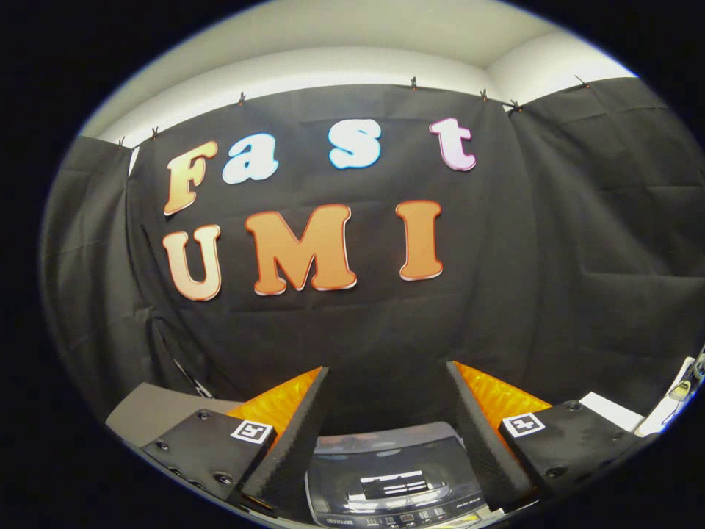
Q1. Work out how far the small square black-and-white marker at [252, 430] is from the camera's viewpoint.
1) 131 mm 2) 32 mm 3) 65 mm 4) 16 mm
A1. 3

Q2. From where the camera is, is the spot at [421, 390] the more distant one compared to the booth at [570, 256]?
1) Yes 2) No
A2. 1

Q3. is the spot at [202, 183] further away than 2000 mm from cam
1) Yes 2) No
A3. 2

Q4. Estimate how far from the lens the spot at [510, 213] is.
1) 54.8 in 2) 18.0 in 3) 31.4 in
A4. 3

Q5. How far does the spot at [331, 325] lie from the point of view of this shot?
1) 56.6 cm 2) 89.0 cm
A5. 2

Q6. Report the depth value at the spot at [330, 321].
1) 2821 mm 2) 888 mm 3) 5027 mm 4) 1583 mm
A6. 2

